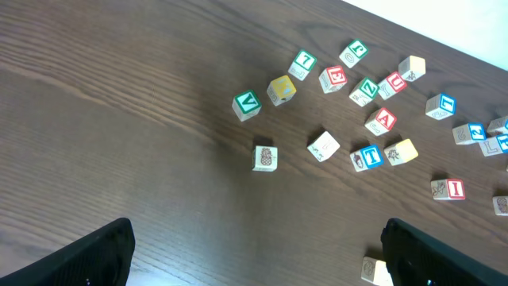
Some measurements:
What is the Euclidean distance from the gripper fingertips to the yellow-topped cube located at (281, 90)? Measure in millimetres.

roughly 310 millimetres

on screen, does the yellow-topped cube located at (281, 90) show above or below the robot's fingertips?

above

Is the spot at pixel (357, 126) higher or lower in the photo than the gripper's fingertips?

higher

